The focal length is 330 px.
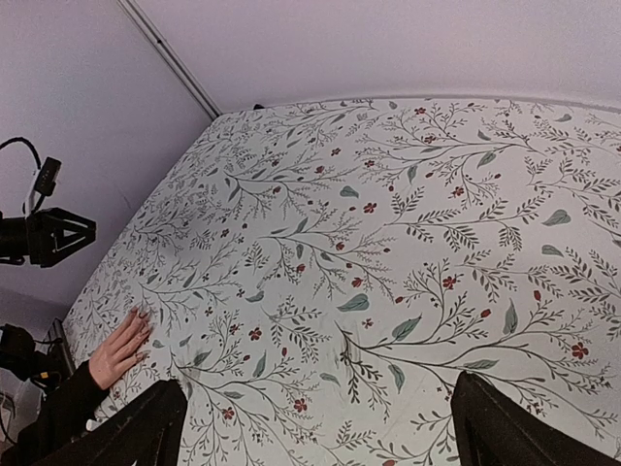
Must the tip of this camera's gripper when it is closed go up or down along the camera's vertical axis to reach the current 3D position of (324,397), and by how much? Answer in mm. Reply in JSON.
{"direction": "down", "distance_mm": 100}

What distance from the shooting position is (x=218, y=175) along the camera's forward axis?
636 millimetres

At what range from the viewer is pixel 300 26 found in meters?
0.515

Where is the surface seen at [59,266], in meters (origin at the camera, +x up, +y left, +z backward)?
(-0.089, 0.632, -0.663)

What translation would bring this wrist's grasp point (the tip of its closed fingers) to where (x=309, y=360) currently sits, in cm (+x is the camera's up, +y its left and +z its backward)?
(-7.5, 0.3, -21.6)

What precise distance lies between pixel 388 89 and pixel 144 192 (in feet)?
2.181

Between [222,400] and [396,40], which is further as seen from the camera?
[396,40]

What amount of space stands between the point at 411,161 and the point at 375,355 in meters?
0.248

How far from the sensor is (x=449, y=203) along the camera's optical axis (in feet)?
1.118

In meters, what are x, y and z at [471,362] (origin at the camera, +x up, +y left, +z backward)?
(-0.108, -0.132, -0.236)

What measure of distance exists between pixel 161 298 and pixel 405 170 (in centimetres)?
41.0

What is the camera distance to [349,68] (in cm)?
54.4

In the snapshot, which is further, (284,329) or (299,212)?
(299,212)

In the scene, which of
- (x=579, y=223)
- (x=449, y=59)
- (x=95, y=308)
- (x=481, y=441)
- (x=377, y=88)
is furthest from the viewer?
(x=95, y=308)

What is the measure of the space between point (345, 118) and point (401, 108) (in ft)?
0.324

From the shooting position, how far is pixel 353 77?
55.6 cm

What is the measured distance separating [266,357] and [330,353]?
7.5 cm

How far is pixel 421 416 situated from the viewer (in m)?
0.229

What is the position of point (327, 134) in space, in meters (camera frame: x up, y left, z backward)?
(0.161, -0.027, -0.538)

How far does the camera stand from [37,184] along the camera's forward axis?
0.345m

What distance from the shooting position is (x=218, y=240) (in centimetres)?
50.2

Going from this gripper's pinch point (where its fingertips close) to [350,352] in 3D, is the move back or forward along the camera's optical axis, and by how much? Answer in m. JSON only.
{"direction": "forward", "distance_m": 0.202}

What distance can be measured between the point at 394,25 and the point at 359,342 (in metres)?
0.442

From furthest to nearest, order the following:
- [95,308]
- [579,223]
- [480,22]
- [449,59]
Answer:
[95,308], [449,59], [480,22], [579,223]

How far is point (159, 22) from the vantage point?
2.210 feet

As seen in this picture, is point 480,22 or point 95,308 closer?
point 480,22

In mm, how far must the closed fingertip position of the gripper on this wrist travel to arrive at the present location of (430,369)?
196
